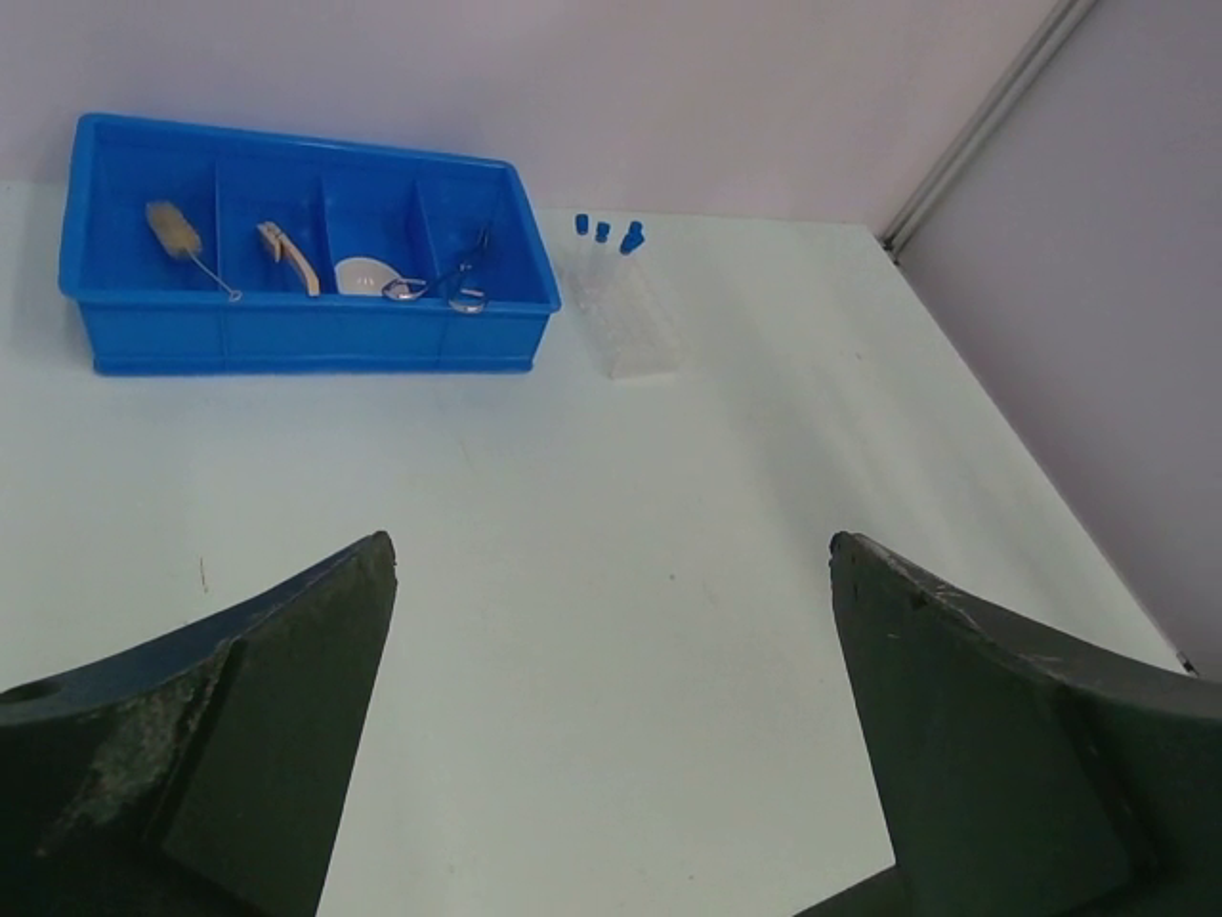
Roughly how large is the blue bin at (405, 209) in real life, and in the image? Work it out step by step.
True size ≈ 35.2 cm
Edge pixels: (62, 244), (541, 244)
Size in pixels = 541 − 62 = 479 px
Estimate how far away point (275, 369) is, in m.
0.582
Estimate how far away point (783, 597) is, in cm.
63.2
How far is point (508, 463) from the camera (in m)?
0.614
